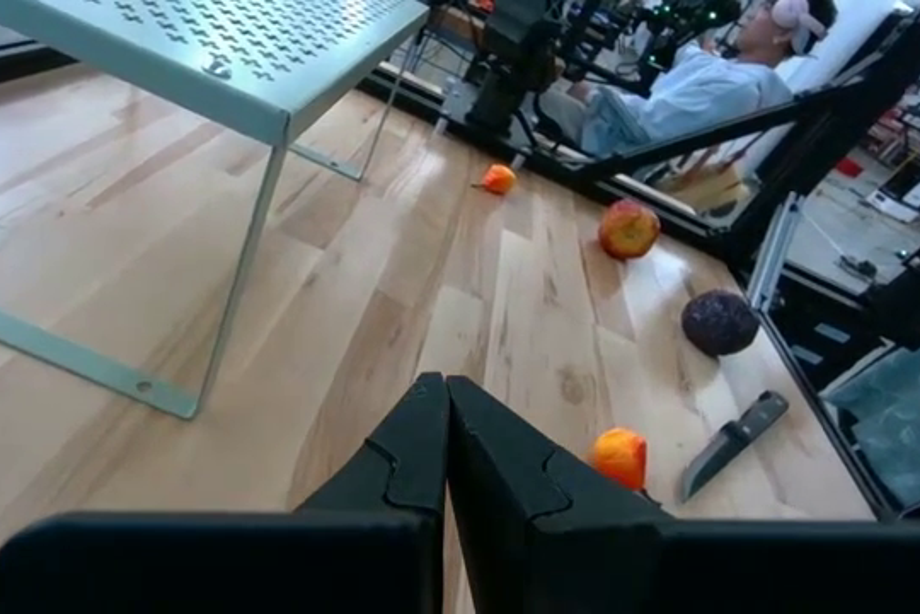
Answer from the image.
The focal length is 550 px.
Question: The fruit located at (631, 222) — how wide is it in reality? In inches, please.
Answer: About 2.3 in

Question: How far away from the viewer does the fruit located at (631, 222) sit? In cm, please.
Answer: About 58.5 cm

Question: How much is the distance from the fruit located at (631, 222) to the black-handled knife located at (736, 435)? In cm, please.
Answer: About 26.1 cm

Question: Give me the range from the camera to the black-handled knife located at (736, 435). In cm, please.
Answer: About 40.2 cm

